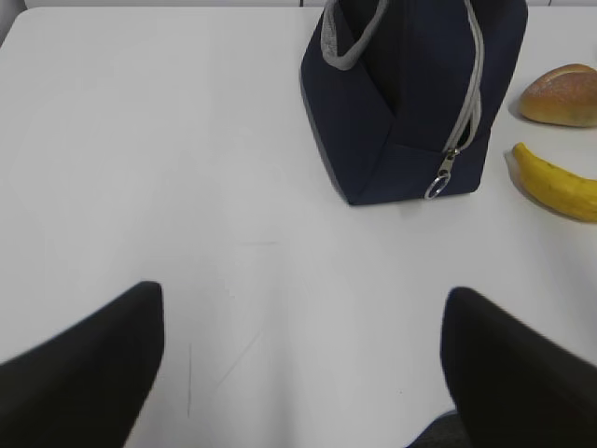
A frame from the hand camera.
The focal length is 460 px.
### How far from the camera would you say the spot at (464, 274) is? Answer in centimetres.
38.4 centimetres

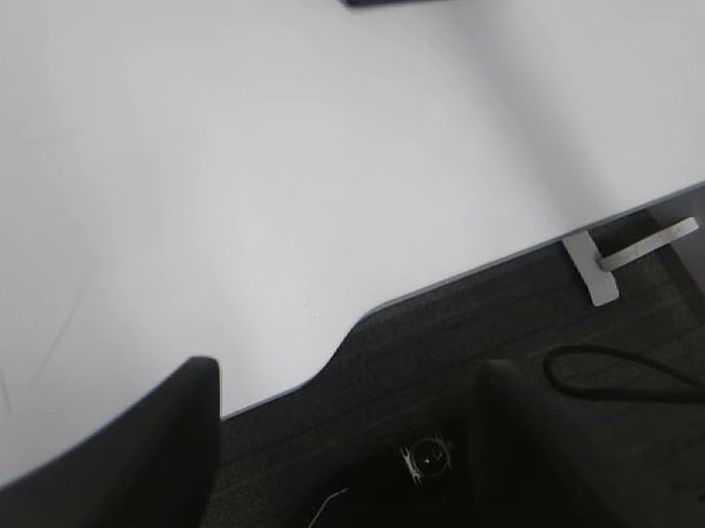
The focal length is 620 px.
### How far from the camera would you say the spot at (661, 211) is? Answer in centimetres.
115.3 centimetres

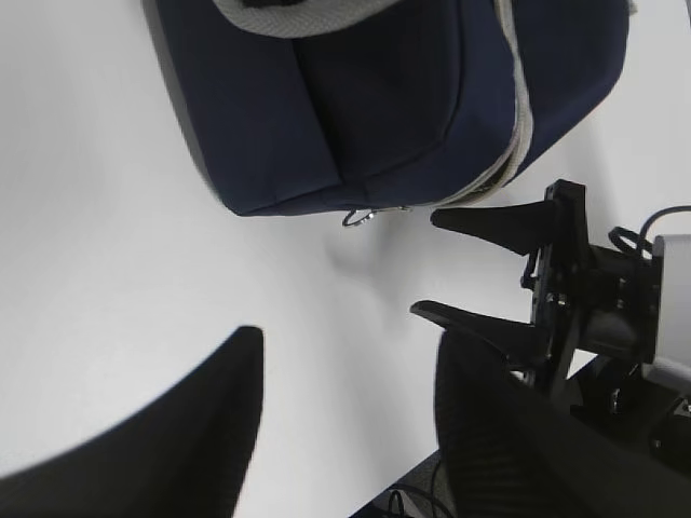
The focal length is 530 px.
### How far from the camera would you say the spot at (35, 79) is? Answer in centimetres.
28.5 centimetres

